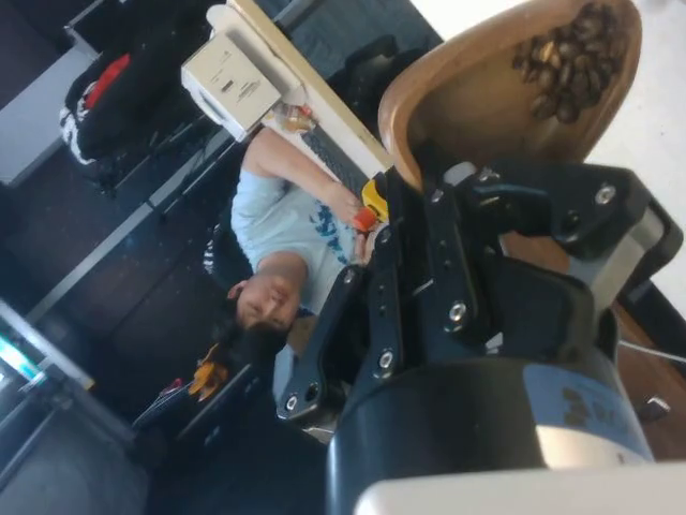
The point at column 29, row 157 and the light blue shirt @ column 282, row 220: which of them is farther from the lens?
The more distant is the point at column 29, row 157.
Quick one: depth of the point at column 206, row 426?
Estimated at 3.96 meters.
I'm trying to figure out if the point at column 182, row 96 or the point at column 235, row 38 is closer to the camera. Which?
It looks like the point at column 235, row 38 is nearer.
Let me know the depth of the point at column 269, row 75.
1.12 meters or so.
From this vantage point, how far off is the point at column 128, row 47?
2.11 meters, roughly.
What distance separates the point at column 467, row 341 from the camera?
Roughly 0.14 meters.
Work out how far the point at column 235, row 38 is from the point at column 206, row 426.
It comes to 3.22 meters.
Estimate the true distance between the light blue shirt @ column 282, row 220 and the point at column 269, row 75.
Just about 0.66 meters.
